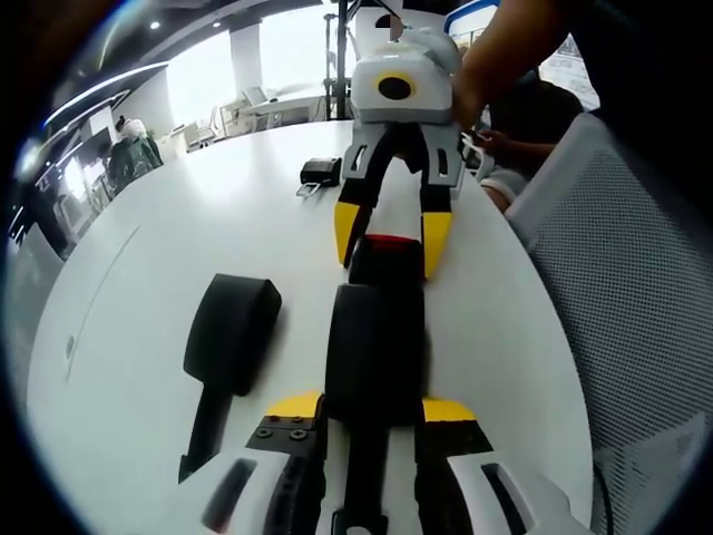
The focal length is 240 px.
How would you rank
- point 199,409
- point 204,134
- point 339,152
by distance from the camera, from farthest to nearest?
point 204,134
point 339,152
point 199,409

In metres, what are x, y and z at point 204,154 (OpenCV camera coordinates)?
(-0.450, -0.359, 0.464)

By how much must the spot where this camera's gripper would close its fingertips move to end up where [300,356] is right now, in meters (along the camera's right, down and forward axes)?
(-0.045, -0.013, 0.023)

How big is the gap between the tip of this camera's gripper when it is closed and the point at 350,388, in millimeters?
17

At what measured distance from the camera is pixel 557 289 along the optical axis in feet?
0.599

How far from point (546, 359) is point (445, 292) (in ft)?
0.316

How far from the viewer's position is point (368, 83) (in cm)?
13.1

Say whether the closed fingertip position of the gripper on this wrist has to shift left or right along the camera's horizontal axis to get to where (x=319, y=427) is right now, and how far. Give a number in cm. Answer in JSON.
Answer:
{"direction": "left", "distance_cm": 2.2}

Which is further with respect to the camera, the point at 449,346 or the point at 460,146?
the point at 460,146

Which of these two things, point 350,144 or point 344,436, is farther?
point 350,144

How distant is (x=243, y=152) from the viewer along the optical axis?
1.338ft

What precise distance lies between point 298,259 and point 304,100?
1.686 m

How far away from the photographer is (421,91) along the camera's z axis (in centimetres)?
12.7

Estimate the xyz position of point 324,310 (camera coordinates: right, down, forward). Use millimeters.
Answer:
(-29, 18, 160)

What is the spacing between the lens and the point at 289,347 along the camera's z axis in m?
0.142

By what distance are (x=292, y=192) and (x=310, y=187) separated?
2.3cm

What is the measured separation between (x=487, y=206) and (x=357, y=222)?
0.173 m

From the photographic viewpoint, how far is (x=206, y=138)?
2.302 m

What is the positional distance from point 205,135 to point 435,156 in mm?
3785

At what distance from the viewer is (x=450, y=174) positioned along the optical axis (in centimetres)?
15.7

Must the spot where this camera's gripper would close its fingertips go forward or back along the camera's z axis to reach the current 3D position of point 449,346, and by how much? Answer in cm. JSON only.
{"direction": "forward", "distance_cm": 2.6}

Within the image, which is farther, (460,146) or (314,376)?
(460,146)

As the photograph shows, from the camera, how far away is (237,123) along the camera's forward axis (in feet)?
8.313

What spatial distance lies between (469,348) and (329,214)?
0.178 metres

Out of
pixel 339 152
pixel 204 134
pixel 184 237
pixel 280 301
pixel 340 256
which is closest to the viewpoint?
pixel 280 301

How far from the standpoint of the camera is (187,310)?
0.158m

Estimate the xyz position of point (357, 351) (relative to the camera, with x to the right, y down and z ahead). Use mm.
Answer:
(-5, 34, 115)
